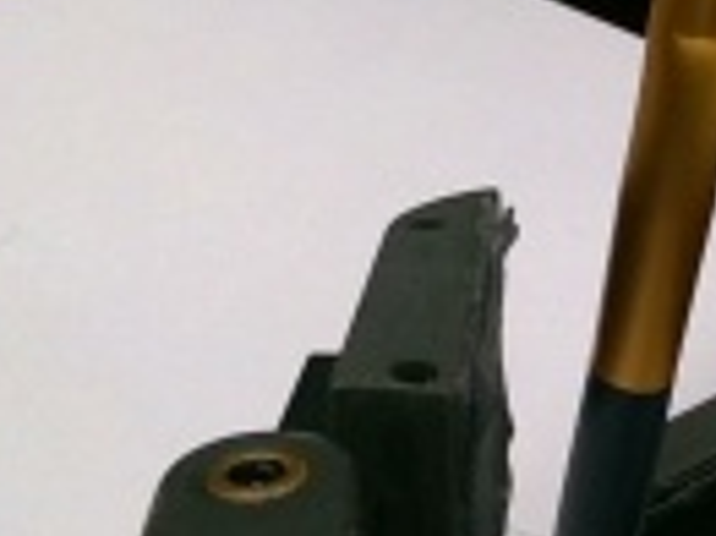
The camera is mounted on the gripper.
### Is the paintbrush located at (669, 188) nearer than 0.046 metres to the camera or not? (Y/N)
N

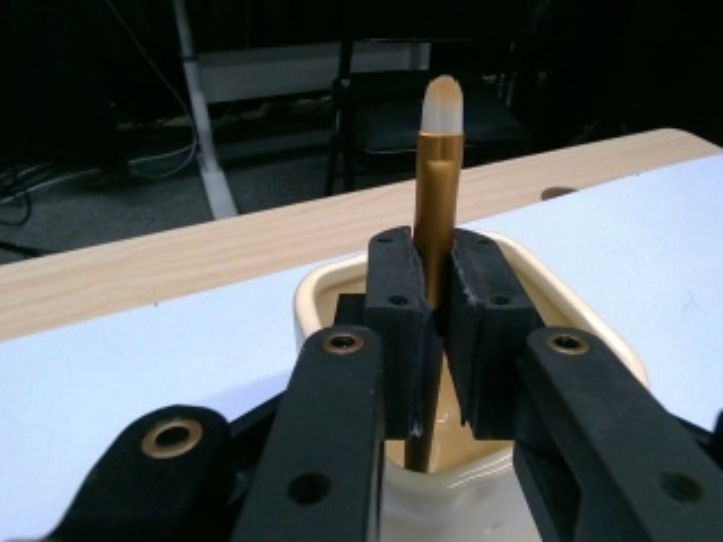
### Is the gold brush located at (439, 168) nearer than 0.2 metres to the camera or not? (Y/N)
Y

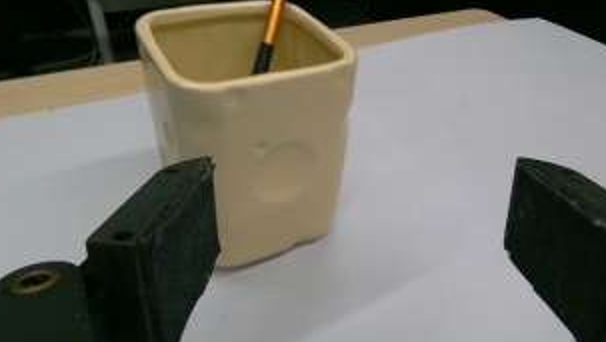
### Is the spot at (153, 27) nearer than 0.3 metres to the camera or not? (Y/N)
Y

